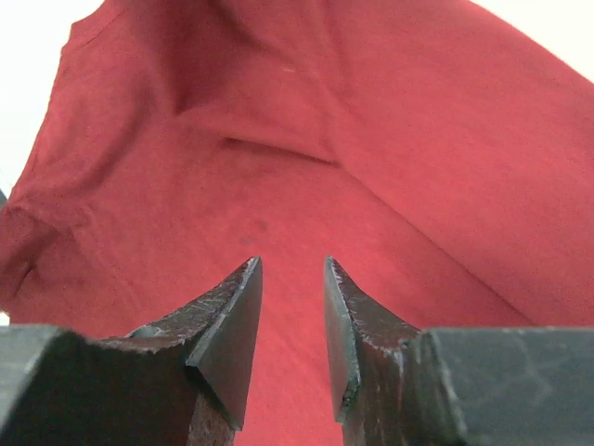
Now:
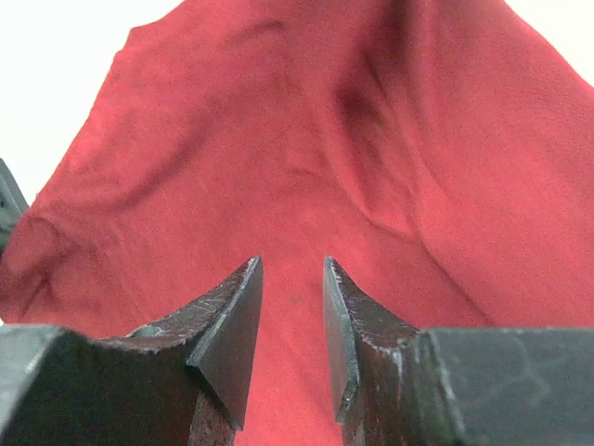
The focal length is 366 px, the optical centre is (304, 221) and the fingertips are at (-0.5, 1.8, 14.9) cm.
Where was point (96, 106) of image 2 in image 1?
[52, 99]
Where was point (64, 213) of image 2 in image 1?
[39, 200]
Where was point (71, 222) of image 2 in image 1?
[45, 208]
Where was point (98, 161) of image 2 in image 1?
[62, 149]
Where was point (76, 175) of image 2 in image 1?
[44, 164]
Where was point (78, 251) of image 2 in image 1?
[56, 234]
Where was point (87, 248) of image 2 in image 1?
[64, 231]
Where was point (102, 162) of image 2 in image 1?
[65, 149]
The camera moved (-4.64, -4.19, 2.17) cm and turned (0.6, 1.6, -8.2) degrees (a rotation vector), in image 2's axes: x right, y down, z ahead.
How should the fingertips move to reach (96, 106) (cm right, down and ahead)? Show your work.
In image 1: (52, 99)
Lens distortion: small
Corrected for the turn = (52, 99) rotated by (-0.6, -1.6, 8.2) degrees = (58, 65)
Shift in y = 65 - 106 = -41 px
Pixels from centre = 65 - 221 = -156 px
Depth = (focal length × move down - pixels from centre × move ahead) / shift = (366 × (-4.19) - (-156) × 2.17) / (-41) = (-1533.54 - (-338.52)) / (-41) = -1195.02 / (-41) = 29.1 cm
Right of the camera ≈ -16.8 cm
Down from the camera ≈ -9.2 cm
Offset = (right, down, depth) - fingertips = (-16.8, -9.2, 29.1) - (-0.5, 1.8, 14.9) = (-16.3, -11.0, 14.2) cm
Between the fingers? no
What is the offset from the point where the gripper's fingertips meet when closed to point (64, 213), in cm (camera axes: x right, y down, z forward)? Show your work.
In image 1: (39, 200)
Lens distortion: small
Corrected for the turn = (39, 200) rotated by (-0.6, -1.6, 8.2) degrees = (29, 164)
Shift in y = 164 - 213 = -49 px
Pixels from centre = 164 - 221 = -57 px
Depth = (focal length × move down - pixels from centre × move ahead) / shift = (366 × (-4.19) - (-57) × 2.17) / (-49) = (-1533.54 - (-123.69)) / (-49) = -1409.85 / (-49) = 28.8 cm
Right of the camera ≈ -19.1 cm
Down from the camera ≈ -0.6 cm
Offset = (right, down, depth) - fingertips = (-19.1, -0.6, 28.8) - (-0.5, 1.8, 14.9) = (-18.6, -2.4, 13.9) cm
Between the fingers? no
